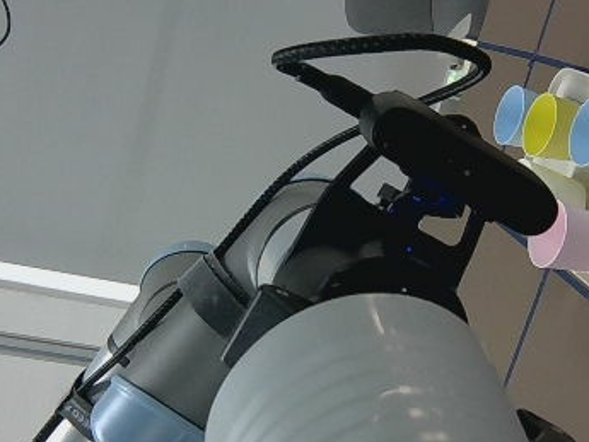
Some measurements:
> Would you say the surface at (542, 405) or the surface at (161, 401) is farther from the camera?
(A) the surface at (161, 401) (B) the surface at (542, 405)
(B) the surface at (542, 405)
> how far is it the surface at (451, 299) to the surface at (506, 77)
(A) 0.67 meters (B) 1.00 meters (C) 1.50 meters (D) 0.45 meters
(B) 1.00 meters
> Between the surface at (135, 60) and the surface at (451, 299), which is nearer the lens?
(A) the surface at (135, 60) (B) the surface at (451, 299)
(B) the surface at (451, 299)
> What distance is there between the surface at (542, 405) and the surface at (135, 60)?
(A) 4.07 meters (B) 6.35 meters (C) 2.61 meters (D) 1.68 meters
(D) 1.68 meters
